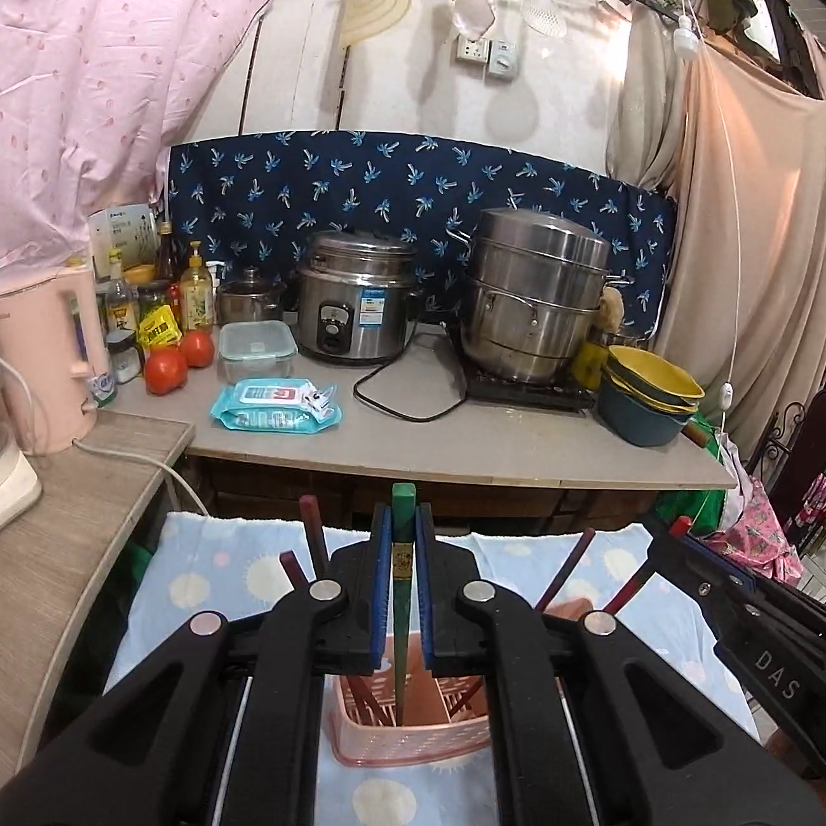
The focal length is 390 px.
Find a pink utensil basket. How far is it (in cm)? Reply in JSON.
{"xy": [431, 735], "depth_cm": 17.3}
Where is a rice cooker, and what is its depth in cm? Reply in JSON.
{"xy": [361, 299], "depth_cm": 73.0}
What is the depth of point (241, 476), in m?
0.662
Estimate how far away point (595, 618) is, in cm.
6.5
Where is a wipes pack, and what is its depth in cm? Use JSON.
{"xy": [265, 405], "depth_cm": 56.6}
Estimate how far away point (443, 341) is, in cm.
103.5
